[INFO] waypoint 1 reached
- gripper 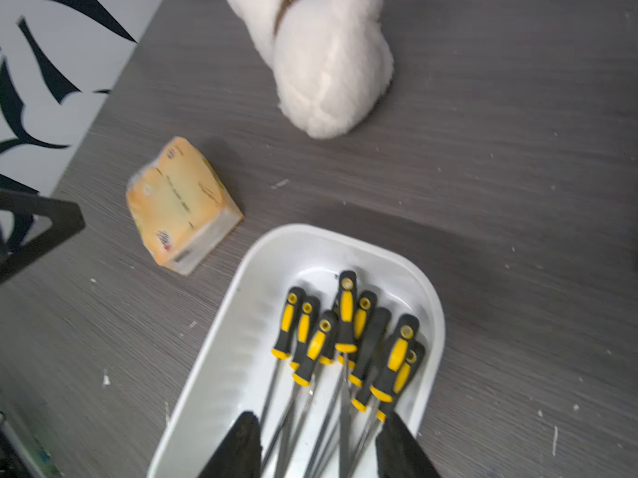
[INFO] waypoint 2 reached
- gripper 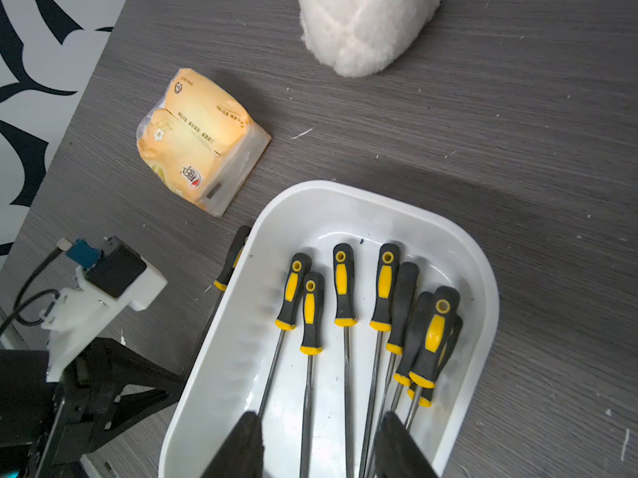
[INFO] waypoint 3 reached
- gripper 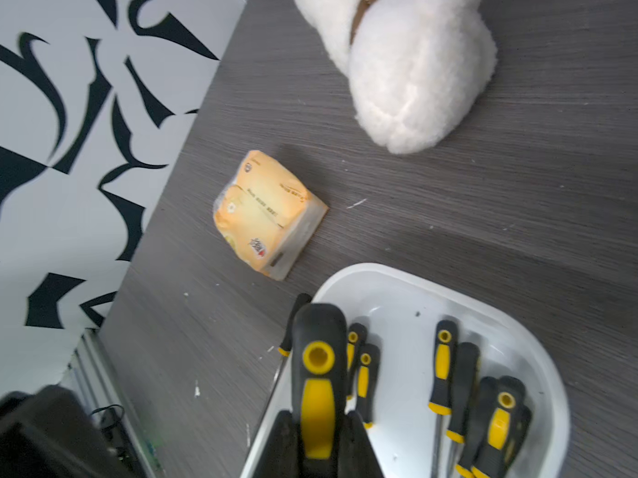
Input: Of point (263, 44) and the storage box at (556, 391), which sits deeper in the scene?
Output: Point (263, 44).
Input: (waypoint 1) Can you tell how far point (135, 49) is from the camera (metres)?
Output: Around 0.59 m.
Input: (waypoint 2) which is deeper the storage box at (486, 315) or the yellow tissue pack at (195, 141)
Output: The yellow tissue pack.
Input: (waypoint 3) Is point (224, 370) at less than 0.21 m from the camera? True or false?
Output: False.
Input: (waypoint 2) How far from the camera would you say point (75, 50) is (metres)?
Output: Around 0.54 m.
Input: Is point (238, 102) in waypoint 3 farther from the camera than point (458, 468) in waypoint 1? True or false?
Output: True.
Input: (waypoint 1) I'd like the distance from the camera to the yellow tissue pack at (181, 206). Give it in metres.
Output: Around 0.34 m.
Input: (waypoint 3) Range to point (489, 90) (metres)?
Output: Around 0.28 m.
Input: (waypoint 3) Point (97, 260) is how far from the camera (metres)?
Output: Around 0.61 m.
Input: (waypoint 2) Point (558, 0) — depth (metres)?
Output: Around 0.24 m.
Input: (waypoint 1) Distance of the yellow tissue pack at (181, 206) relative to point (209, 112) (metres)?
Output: Around 0.17 m.
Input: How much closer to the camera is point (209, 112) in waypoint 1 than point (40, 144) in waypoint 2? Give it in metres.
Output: 0.10 m.
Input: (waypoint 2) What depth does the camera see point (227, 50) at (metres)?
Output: Around 0.39 m.
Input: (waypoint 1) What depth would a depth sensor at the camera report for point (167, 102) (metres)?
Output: Around 0.49 m.
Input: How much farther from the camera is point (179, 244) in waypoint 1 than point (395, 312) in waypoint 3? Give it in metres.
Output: 0.06 m.
